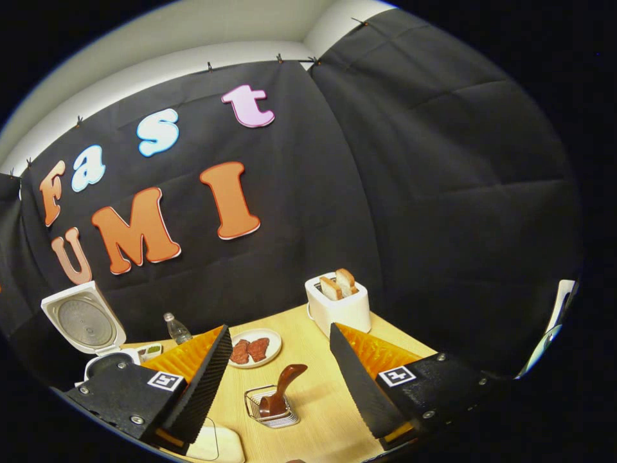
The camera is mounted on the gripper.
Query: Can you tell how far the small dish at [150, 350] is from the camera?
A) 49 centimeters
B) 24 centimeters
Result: A
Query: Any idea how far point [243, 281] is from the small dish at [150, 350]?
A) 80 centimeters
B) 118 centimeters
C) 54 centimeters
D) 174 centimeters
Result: C
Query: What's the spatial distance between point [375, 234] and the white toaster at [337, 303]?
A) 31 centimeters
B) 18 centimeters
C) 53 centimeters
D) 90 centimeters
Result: C
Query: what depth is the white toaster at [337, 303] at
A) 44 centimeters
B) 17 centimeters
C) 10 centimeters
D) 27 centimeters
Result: A
